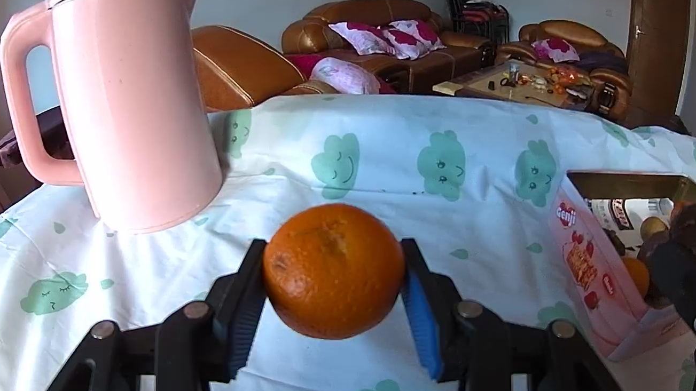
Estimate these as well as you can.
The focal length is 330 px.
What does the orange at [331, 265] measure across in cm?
4.4cm
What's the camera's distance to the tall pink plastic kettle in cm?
17.8cm
